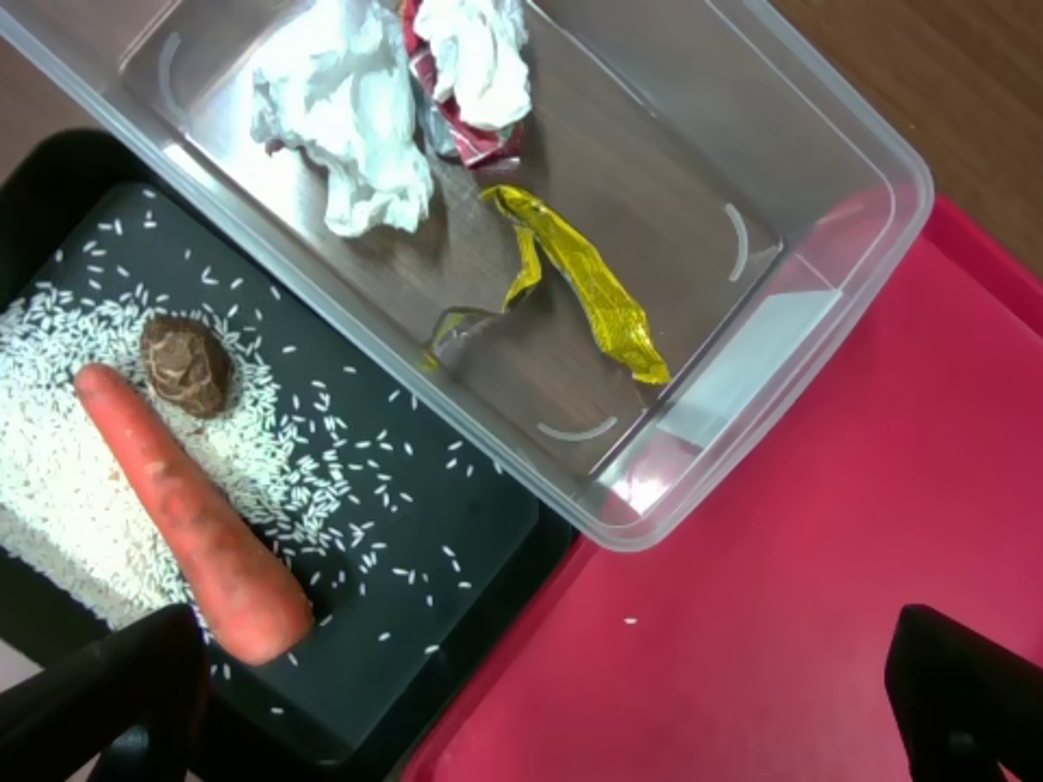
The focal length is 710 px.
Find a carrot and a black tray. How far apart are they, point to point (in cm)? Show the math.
Carrot: at (250, 596), depth ≈ 29.1 cm
Black tray: at (81, 181), depth ≈ 30.1 cm
Offset across the image ≈ 19.3 cm
Depth offset = 30.1 - 29.1 = 1.0 cm
Total distance = √(offset across the image² + depth offset²) = √(19.3² + 1.0²) = 19.3 cm
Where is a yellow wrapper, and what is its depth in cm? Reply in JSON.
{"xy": [544, 231], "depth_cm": 29.7}
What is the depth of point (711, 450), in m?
0.254
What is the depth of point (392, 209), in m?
0.306
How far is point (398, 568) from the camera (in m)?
0.333
